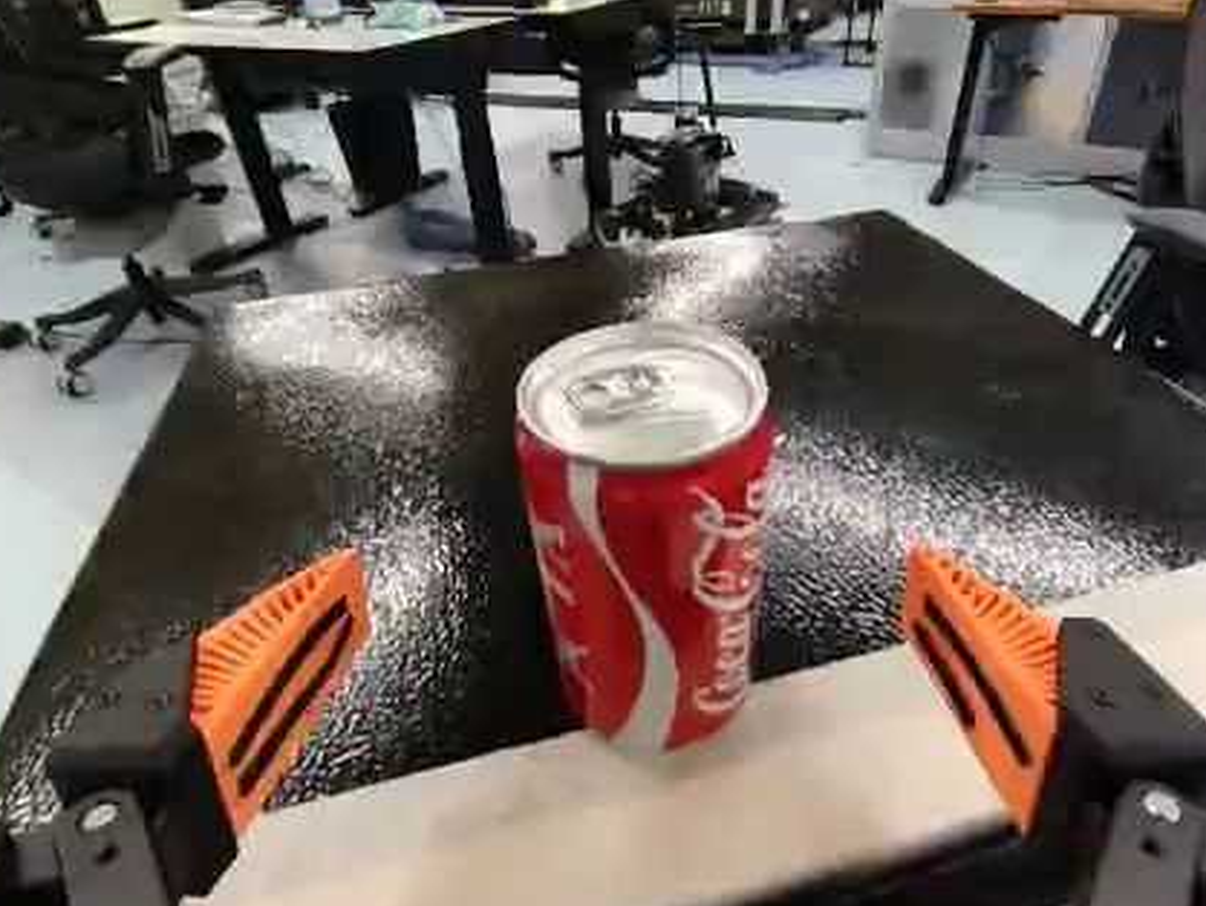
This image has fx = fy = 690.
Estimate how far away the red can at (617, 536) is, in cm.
15.3
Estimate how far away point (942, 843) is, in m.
0.165
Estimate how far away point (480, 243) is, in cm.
215.4
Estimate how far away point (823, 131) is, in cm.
381.0
